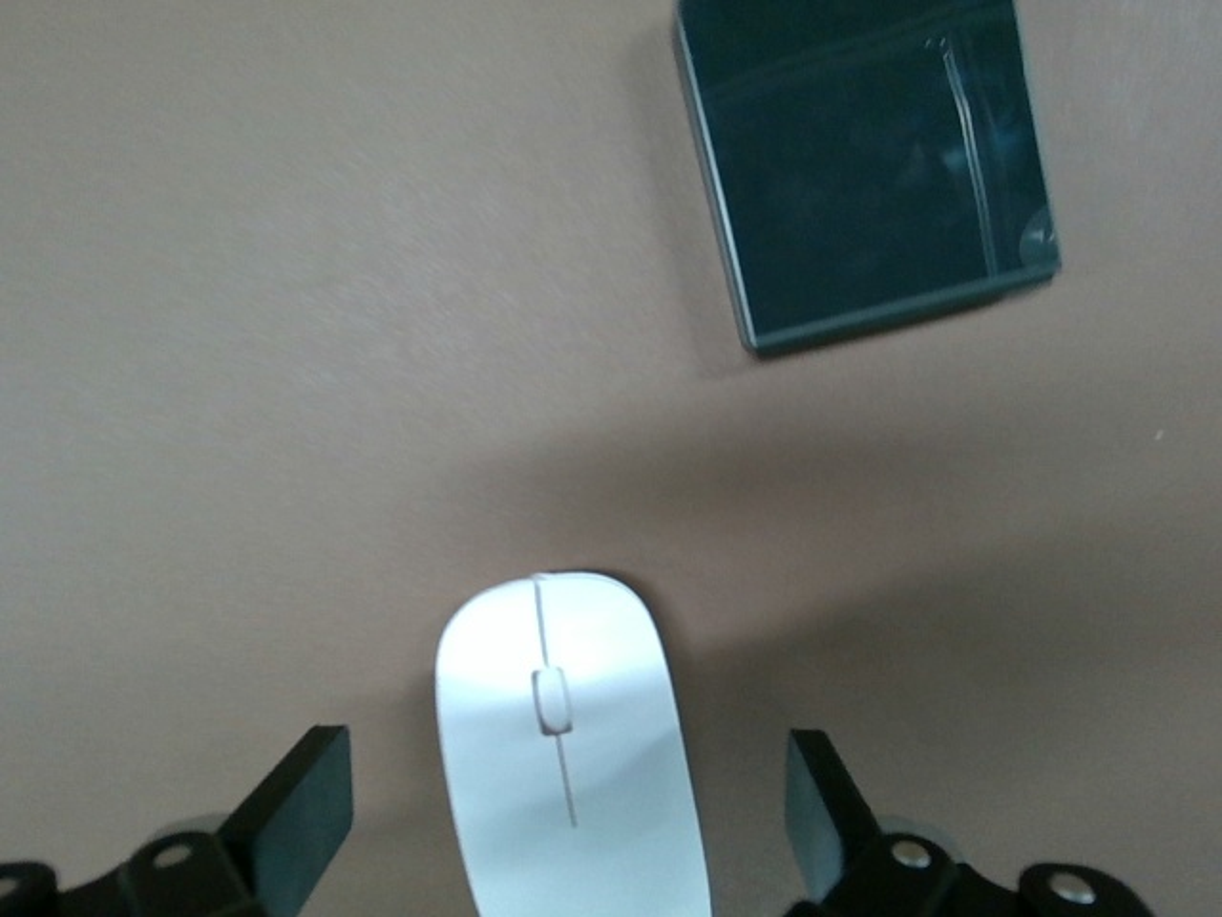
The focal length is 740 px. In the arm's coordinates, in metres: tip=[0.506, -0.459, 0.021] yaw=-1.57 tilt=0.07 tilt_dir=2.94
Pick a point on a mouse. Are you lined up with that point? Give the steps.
Mouse: at (568, 742)
Where the gripper would land: (574, 716)
Error right in the image ≈ -0.002 m
Error up in the image ≈ -0.006 m
Image right, in the arm's axes = (cos(yaw), sin(yaw)) = (cos(-1.57), sin(-1.57)) = (0.001, -1.000)
Image up, in the arm's axes = (-sin(yaw), cos(yaw)) = (1.000, 0.001)
Move = error right × image right + error up × image up = -0.002 × (0.001, -1.000) + (-0.006) × (1.000, 0.001) = (-0.006, 0.002) m
Goal = tip + move = (0.506, -0.459) + (-0.006, 0.002) = (0.500, -0.457) m
Length of the move = √((-0.006)² + 0.002²) = 0.006 m
Lined up (within 0.02 m)? 0.006 < 0.02, so yes
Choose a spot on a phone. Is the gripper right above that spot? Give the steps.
Phone: at (862, 163)
Where the gripper would land: (574, 716)
Error right in the image ≈ 0.069 m
Error up in the image ≈ 0.129 m
Image right, in the arm's axes = (cos(yaw), sin(yaw)) = (cos(-1.57), sin(-1.57)) = (0.001, -1.000)
Image up, in the arm's axes = (-sin(yaw), cos(yaw)) = (1.000, 0.001)
Move = error right × image right + error up × image up = 0.069 × (0.001, -1.000) + 0.129 × (1.000, 0.001) = (0.129, -0.069) m
Goal = tip + move = (0.506, -0.459) + (0.129, -0.069) = (0.635, -0.528) m
Length of the move = √(0.129² + (-0.069)²) = 0.146 m
Lined up (within 0.02 m)? 0.146 ≥ 0.02, so no
